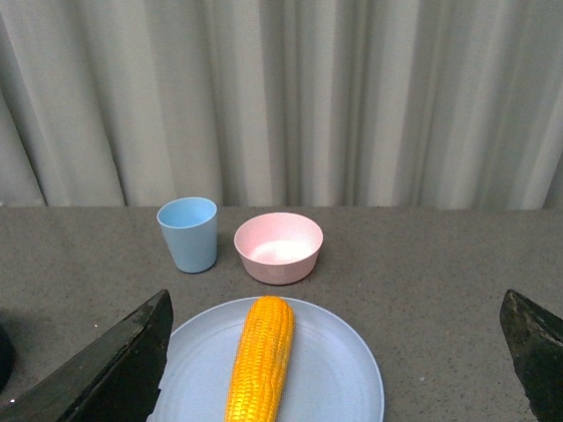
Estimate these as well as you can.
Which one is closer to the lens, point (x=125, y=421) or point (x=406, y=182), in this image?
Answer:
Point (x=125, y=421)
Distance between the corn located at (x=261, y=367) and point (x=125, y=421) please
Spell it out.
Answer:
Two hundred ninety-six millimetres
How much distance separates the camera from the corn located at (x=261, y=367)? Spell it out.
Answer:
Three hundred fifty-eight millimetres
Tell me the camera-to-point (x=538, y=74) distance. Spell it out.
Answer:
Five hundred ninety-four millimetres
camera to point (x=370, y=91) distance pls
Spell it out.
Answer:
Six hundred thirty-one millimetres
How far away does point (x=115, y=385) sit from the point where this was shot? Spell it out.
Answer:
Seventy-five millimetres
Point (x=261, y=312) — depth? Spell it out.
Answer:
Four hundred eighteen millimetres
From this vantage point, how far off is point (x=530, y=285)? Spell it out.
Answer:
Five hundred seven millimetres
